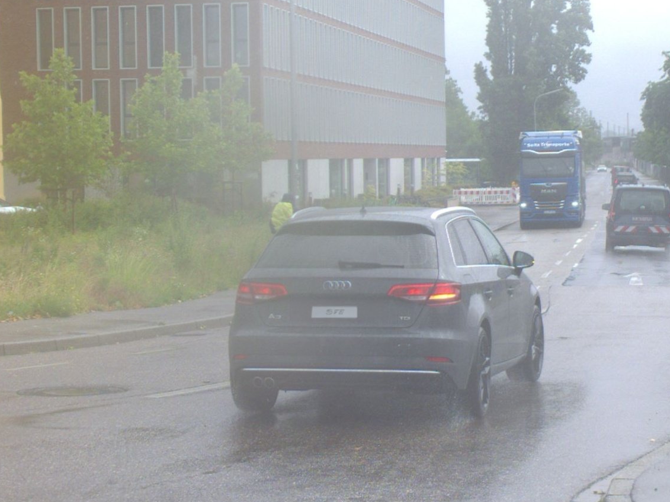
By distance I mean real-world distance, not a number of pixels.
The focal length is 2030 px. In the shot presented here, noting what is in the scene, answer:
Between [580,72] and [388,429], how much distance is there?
15.2 ft

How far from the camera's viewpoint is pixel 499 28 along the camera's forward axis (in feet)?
28.8

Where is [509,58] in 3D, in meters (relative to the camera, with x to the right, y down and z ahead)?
(0.75, -0.83, 8.76)

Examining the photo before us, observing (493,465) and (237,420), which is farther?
(237,420)

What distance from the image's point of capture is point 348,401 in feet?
42.4

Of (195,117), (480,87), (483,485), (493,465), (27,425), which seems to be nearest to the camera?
(480,87)

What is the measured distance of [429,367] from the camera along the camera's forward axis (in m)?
12.9

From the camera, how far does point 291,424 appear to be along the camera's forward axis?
1314cm

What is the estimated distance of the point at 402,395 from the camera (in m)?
12.9

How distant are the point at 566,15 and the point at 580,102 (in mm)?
380

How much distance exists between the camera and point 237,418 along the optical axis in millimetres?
13272

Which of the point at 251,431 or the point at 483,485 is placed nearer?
the point at 483,485

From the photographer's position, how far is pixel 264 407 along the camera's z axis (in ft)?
43.8

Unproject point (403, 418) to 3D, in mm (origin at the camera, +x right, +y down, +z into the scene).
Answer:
(440, 1070, 13073)

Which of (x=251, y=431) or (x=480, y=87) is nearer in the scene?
(x=480, y=87)

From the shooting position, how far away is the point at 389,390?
13.1 m

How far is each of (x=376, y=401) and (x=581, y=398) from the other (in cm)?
439

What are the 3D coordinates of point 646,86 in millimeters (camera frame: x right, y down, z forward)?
(1338, -703, 8709)

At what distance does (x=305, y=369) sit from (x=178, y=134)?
54.2 meters

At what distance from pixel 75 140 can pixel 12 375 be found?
133 ft

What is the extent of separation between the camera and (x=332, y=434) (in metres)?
13.1

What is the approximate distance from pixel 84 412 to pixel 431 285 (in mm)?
2467

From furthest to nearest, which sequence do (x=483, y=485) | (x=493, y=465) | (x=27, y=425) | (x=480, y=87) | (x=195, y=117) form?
(x=195, y=117), (x=27, y=425), (x=493, y=465), (x=483, y=485), (x=480, y=87)
